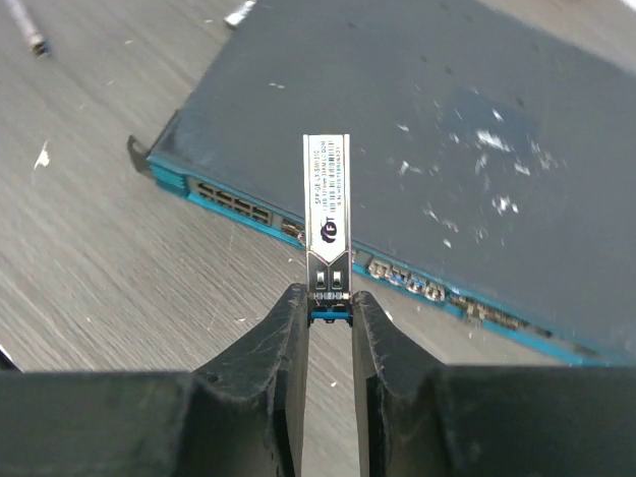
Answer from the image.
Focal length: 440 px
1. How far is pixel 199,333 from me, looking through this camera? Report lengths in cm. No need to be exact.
~30 centimeters
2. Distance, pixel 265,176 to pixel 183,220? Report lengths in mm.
~74 millimeters
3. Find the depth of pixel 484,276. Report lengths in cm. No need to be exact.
~30 centimeters
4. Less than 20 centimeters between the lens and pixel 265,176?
no
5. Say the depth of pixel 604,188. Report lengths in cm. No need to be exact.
~35 centimeters
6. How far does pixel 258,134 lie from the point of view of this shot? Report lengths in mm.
~316 millimeters
